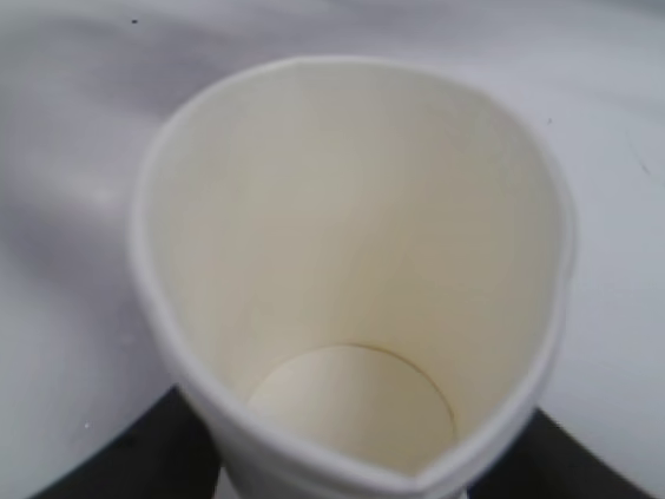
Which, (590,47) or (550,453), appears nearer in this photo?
(550,453)

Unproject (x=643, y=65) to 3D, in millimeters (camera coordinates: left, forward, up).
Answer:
(-173, 321, 103)

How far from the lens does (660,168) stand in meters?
0.269

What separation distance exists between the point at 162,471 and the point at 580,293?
0.590ft

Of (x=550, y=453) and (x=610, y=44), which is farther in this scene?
(x=610, y=44)

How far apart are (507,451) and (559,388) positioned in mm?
117

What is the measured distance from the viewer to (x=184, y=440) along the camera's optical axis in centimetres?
8.8

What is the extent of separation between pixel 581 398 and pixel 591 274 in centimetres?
5.4

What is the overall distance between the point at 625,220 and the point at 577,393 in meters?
0.091

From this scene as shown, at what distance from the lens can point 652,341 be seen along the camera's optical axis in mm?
209

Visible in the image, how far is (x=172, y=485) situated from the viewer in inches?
3.13

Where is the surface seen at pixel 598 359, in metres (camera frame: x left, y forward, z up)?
(-0.092, 0.201, -0.038)

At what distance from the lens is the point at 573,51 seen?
12.57 inches

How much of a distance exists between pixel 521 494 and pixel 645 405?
14.1 cm

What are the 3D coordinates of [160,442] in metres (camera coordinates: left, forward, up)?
(0.025, 0.087, -0.029)

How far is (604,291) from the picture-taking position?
0.219 metres

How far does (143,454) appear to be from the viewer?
8.5cm

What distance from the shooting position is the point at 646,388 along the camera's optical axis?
0.197m

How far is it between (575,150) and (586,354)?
0.109m

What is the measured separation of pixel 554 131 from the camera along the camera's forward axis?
274 millimetres
